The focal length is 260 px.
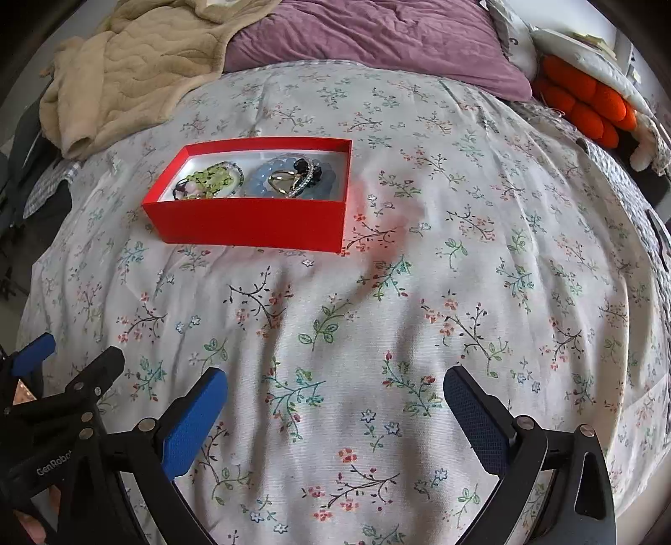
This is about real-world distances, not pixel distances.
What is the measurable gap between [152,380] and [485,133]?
1.690 feet

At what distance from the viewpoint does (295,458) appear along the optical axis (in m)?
0.137

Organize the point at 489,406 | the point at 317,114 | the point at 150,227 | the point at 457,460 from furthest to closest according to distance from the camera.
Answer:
the point at 317,114 > the point at 150,227 > the point at 457,460 > the point at 489,406

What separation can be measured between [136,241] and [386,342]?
0.262 m

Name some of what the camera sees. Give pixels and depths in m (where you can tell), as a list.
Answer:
- purple pillow [377, 37]
- green bead bracelet [209, 180]
- orange plush [587, 105]
- red open box [251, 227]: 0.192 m
- pale blue bead bracelet [259, 184]
- floral bedsheet [419, 293]: 0.188 m

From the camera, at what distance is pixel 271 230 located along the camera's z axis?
196 millimetres

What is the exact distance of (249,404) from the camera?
15.6cm

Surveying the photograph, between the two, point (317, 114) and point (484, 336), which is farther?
point (317, 114)

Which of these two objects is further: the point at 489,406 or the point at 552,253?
the point at 552,253

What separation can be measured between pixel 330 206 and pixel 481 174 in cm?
22.6

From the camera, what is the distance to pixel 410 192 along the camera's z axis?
9.46 inches

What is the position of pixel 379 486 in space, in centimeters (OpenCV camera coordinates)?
(2.7, 12.2, 12.9)

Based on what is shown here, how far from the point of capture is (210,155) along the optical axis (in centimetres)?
21.7

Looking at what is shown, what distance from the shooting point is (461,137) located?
0.960 ft

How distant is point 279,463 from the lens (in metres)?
0.135

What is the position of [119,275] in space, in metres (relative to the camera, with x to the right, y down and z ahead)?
(-0.219, -0.019, 0.191)

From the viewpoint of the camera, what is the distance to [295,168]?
19.6 cm

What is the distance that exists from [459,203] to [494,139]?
0.639 ft
